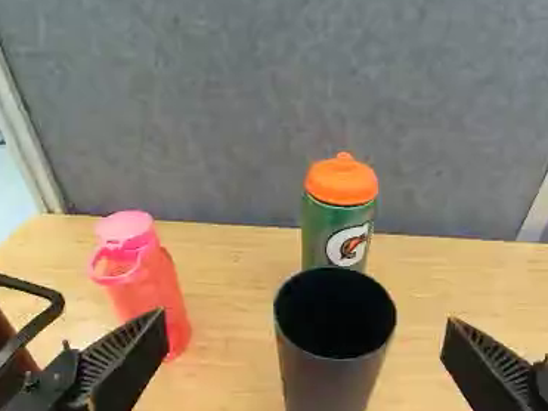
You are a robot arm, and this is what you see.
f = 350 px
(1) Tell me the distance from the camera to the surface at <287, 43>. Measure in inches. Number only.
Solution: 19.4
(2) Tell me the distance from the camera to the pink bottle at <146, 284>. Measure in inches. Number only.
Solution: 13.3
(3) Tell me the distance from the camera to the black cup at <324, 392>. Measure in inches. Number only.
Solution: 9.0
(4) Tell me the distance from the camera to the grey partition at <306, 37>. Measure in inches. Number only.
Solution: 19.1
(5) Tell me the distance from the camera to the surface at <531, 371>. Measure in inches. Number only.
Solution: 4.6
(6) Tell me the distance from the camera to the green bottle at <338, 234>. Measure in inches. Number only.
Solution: 13.2
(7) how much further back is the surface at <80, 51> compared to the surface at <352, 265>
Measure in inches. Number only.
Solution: 6.8
